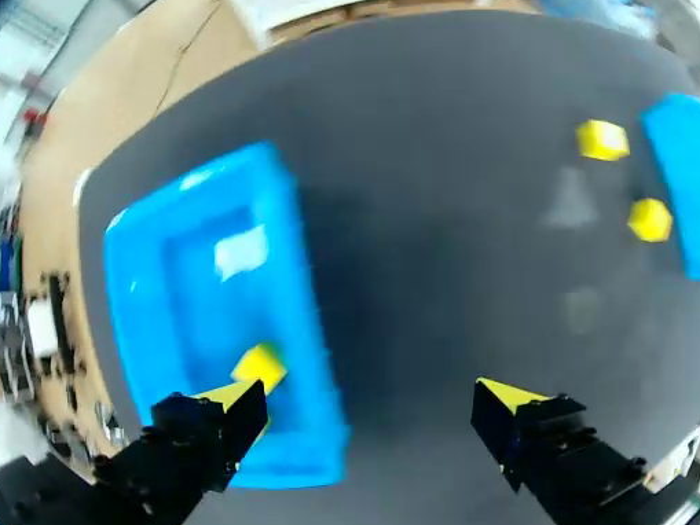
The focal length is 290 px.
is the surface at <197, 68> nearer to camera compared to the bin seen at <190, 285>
no
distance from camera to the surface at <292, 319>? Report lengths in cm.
approximately 16.3cm
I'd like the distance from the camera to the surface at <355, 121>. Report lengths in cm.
approximately 23.3cm
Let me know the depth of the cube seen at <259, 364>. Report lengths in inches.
approximately 8.3in
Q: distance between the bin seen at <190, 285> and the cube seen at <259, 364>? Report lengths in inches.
approximately 4.2in
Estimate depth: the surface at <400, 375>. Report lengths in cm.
approximately 21.9cm
